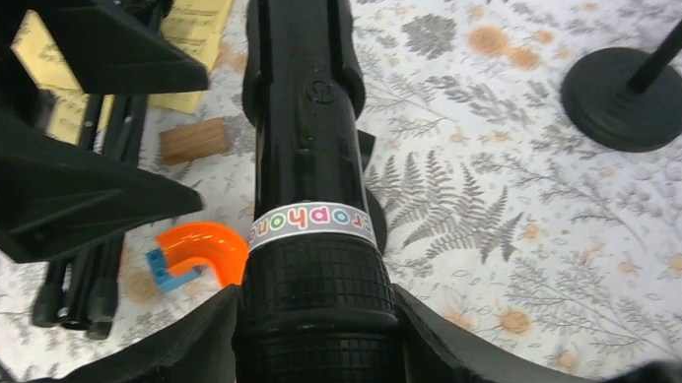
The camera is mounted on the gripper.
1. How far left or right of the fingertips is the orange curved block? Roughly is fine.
About 88 mm left, I think.
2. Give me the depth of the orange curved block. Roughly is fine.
328 mm from the camera.
